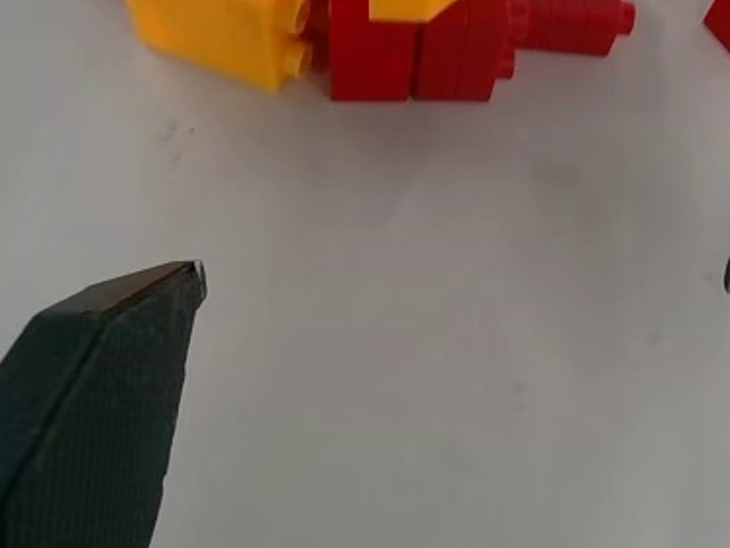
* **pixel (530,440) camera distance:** 15 cm.
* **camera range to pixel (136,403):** 8 cm.
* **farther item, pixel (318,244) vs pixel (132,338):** Pixel (318,244).
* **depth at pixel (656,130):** 18 cm.
